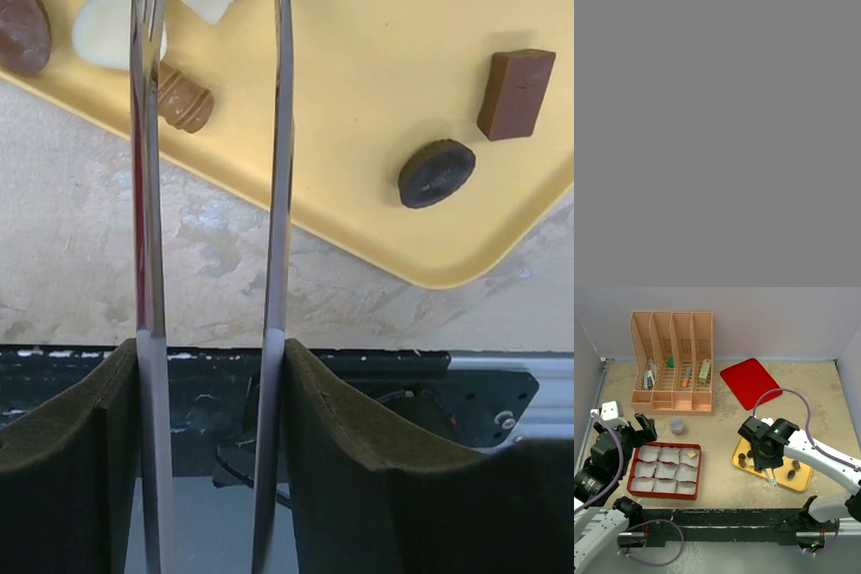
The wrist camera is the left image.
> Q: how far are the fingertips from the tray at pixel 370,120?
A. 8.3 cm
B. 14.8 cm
B.
